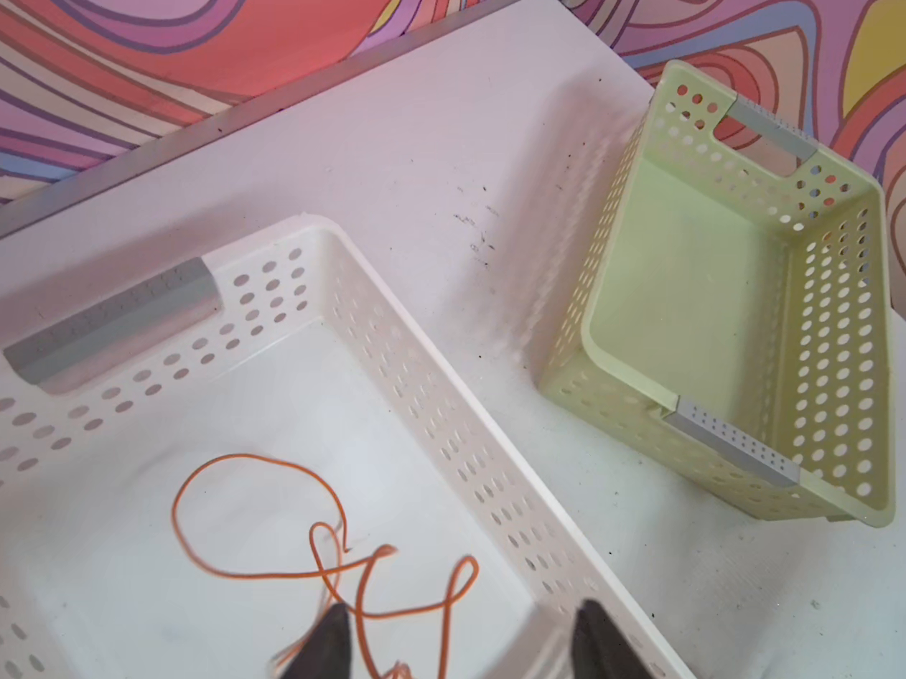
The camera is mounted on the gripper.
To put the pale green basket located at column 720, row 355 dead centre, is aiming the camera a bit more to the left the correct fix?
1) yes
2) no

2

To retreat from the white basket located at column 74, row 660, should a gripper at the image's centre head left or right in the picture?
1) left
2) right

2

